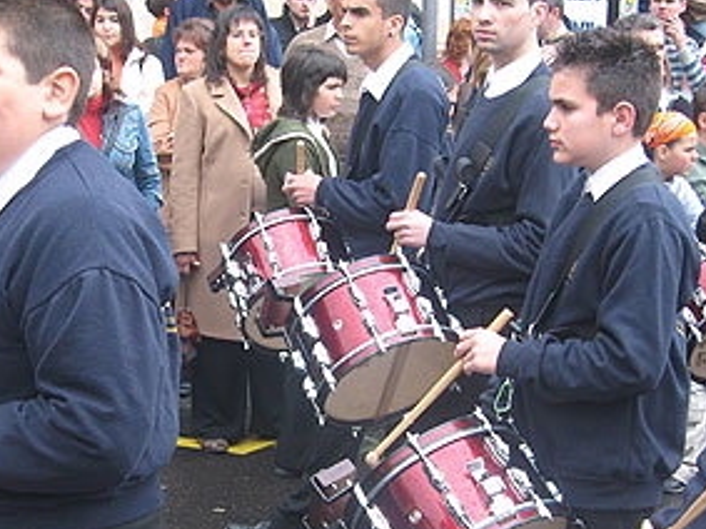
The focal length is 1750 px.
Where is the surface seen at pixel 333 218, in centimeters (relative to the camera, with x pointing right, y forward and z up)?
(-7, 621, 16)

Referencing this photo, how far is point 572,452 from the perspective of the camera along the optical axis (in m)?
4.30

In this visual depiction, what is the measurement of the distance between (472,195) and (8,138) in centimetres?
243

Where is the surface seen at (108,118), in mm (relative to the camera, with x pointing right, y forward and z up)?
(-1093, 7787, 654)

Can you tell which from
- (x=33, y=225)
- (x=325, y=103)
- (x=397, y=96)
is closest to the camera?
(x=33, y=225)

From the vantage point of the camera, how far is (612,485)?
4288 mm

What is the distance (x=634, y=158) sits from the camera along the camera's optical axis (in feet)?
14.1

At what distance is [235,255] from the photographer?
19.9 feet

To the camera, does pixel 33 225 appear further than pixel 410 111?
No

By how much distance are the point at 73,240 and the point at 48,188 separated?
5.4 inches

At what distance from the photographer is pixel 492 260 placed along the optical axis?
16.8 feet

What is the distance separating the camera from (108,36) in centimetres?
900

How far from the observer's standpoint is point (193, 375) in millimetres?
8203

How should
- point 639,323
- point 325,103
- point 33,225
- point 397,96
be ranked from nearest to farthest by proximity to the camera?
point 33,225
point 639,323
point 397,96
point 325,103

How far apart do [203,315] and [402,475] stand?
3586 mm

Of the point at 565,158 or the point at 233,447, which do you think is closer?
the point at 565,158

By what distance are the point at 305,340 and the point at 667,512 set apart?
1817mm

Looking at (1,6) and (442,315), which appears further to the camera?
(442,315)

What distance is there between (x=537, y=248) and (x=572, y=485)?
99cm

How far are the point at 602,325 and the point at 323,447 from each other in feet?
8.76

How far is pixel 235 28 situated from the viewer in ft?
25.9

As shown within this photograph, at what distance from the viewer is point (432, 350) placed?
5.24 meters

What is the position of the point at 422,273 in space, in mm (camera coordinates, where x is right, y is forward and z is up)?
(211, 5367, -27)
